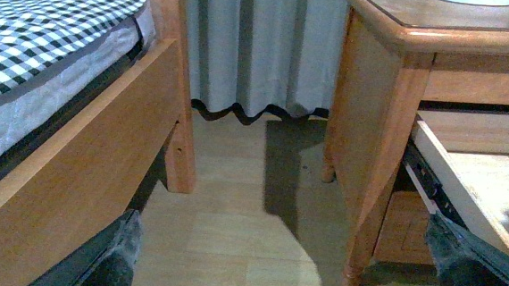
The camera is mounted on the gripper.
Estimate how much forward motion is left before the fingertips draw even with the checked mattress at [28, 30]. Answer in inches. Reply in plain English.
Looking down the gripper's axis, the fingertips are behind the checked mattress at [28, 30] by 11.2in.
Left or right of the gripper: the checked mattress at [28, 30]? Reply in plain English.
Compared with the jaws, the checked mattress at [28, 30] is off to the left.
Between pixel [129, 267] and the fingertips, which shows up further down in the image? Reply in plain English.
Pixel [129, 267] is further down in the image.
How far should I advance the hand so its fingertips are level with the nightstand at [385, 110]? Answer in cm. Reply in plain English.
The fingertips would draw even with the nightstand at [385, 110] after a forward move of 36.0cm.
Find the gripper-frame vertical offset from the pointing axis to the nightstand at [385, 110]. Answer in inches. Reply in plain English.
For the arm to point straight at the nightstand at [385, 110], its up/down shift in the gripper's frame is 4.8in down.
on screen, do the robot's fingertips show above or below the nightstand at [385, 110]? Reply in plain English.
The robot's fingertips appear below the nightstand at [385, 110] in the shot.
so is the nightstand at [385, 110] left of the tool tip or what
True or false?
False.
